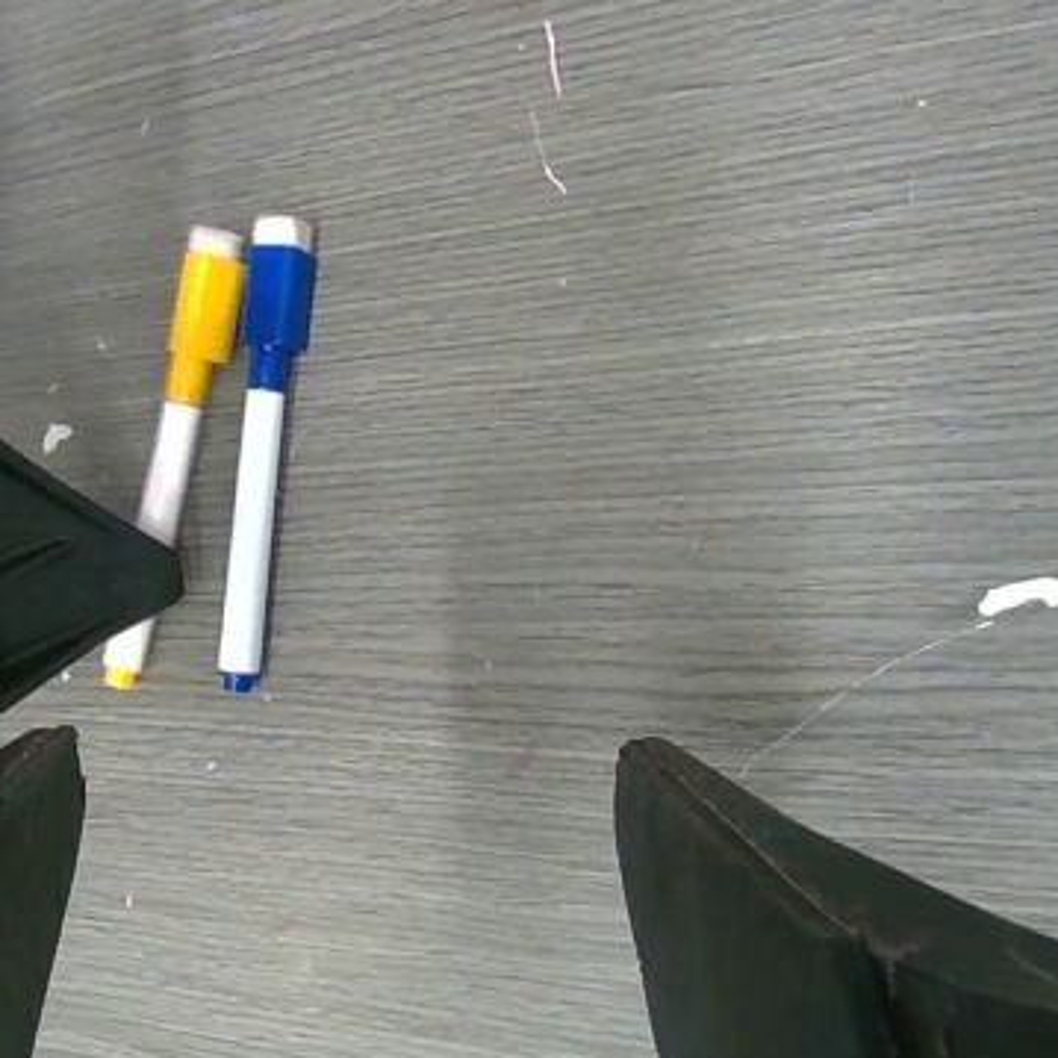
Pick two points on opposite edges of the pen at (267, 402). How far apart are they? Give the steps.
True size ≈ 11.0 cm
Opposite edges: (237, 692), (287, 217)
Size in pixels = √((287 − 237)² + (692 − 217)²) = 478 px
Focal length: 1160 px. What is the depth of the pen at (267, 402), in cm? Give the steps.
Distance = focal length × true size / size in pixels = 1160 × 11.0 / 478 = 26.7 cm
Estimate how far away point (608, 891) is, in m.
0.25
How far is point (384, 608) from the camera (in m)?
0.27
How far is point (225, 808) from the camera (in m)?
0.29
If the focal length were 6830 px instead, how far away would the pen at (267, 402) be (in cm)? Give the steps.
Distance = focal length × true size / size in pixels = 6830 × 11.0 / 478 = 157.2 cm
